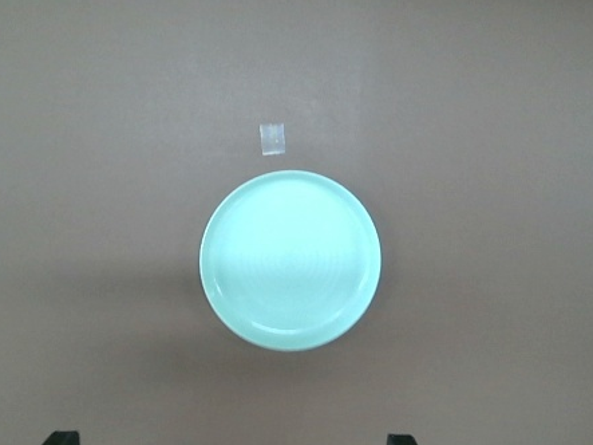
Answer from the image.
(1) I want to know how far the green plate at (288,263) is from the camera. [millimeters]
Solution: The camera is separated from the green plate at (288,263) by 542 millimeters.
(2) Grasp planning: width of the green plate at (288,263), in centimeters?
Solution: To fit around the green plate at (288,263), the fingers should spread 18.7 centimeters.
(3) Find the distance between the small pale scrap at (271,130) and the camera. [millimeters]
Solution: In this image, the depth of the small pale scrap at (271,130) is roughly 524 millimeters.
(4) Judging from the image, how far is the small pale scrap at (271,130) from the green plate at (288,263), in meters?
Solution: The small pale scrap at (271,130) and the green plate at (288,263) sit about 0.137 meters from each other.
